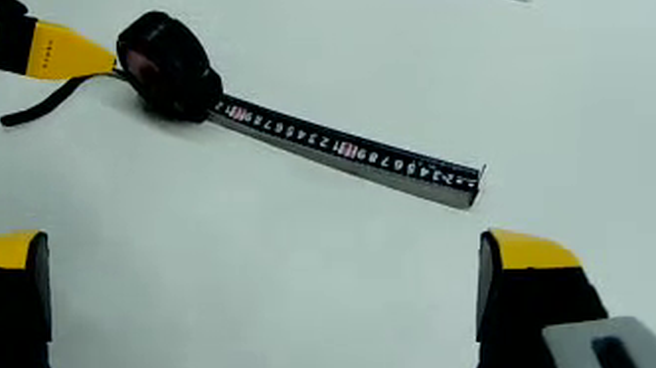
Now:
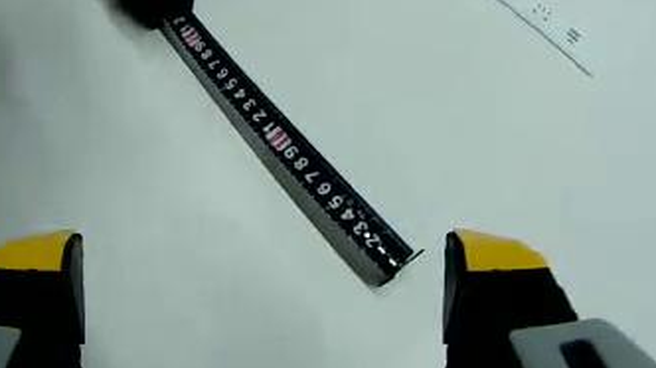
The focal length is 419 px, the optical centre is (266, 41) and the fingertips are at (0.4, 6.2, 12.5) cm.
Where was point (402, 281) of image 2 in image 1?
[482, 195]
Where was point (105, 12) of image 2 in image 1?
[150, 126]
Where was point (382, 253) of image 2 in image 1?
[459, 182]
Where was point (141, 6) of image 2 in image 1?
[182, 108]
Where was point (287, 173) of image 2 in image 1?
[369, 167]
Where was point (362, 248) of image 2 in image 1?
[445, 185]
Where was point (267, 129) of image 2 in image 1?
[336, 147]
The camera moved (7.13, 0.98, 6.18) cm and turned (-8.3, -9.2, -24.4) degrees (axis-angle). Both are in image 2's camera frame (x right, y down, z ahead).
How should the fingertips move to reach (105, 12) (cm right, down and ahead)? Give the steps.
In image 1: (150, 126)
Lens distortion: small
Without the rotation = (150, 126) rotated by (8.3, 9.2, 24.4) degrees = (208, 25)
Shift in x = 208 - 105 = 103 px
Pixels from centre = 208 - 266 = -58 px
Depth = (focal length * move right - pixels from centre * move ahead) / shift = (419 * 7.13 - (-58) * 6.18) / 103 = (2987.47 - (-358.44)) / 103 = 3345.91 / 103 = 32.5 cm
Right of the camera ≈ -13.2 cm
Down from the camera ≈ -2.4 cm
Offset = (right, down, depth) - fingertips = (-13.2, -2.4, 32.5) - (0.4, 6.2, 12.5) = (-13.6, -8.6, 20.0) cm
If I closed now, would that point be between the fingertips? no
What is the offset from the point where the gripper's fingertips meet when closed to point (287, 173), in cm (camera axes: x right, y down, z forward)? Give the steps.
In image 1: (369, 167)
Lens distortion: small
Without the rotation = (369, 167) rotated by (8.3, 9.2, 24.4) degrees = (386, 154)
Shift in x = 386 - 287 = 99 px
Pixels from centre = 386 - 266 = 120 px
Depth = (focal length * move right - pixels from centre * move ahead) / shift = (419 * 7.13 - 120 * 6.18) / 99 = (2987.47 - 741.6) / 99 = 2245.87 / 99 = 22.7 cm
Right of the camera ≈ 1.2 cm
Down from the camera ≈ 7.4 cm
Offset = (right, down, depth) - fingertips = (1.2, 7.4, 22.7) - (0.4, 6.2, 12.5) = (0.8, 1.2, 10.2) cm
If I closed now, would that point be between the fingertips? no
